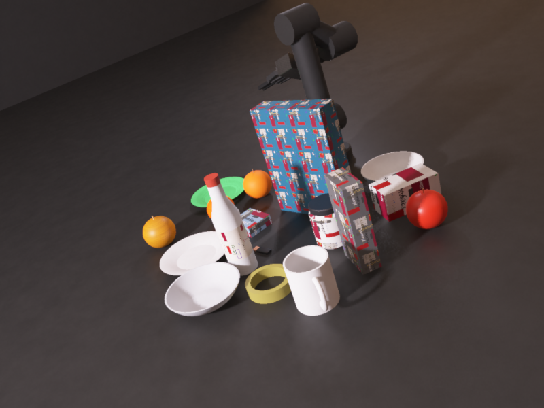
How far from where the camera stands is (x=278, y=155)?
4.136 feet

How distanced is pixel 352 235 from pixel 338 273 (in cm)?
10.3

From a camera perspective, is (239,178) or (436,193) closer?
(436,193)

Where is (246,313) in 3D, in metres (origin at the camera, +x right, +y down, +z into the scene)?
(-0.050, 0.214, 1.038)

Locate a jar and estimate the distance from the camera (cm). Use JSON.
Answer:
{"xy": [324, 222], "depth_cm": 110.9}

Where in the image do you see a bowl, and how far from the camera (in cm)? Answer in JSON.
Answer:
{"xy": [202, 289], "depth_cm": 114.6}

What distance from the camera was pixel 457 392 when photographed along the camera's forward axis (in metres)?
0.749

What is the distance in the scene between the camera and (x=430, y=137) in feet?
4.893

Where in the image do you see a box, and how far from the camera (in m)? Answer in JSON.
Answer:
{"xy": [353, 219], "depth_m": 0.983}

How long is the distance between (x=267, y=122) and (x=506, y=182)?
1.807 ft

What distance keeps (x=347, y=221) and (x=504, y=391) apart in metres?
0.393

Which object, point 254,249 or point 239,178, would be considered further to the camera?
point 239,178

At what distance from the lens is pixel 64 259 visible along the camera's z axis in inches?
58.08

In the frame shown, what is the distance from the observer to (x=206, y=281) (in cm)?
115.7

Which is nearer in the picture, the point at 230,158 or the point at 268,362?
the point at 268,362

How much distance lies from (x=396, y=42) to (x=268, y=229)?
5.032 feet

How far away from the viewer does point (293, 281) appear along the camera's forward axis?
0.953m

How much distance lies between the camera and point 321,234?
1.129 metres

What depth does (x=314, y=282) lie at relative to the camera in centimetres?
92.5

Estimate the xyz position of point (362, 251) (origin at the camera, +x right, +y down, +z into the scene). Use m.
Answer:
(0.173, 0.090, 1.017)
